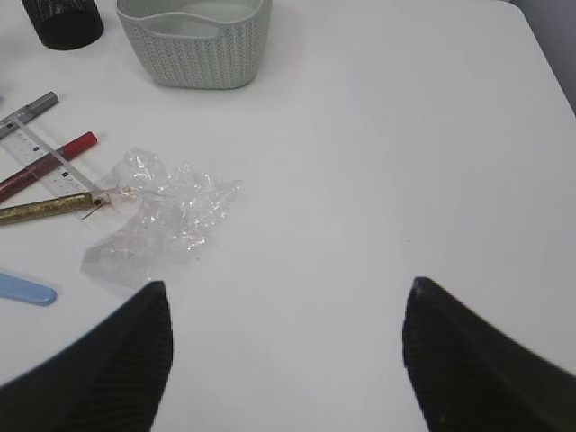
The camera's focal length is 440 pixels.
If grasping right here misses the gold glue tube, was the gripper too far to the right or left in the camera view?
right
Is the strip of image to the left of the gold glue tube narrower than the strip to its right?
yes
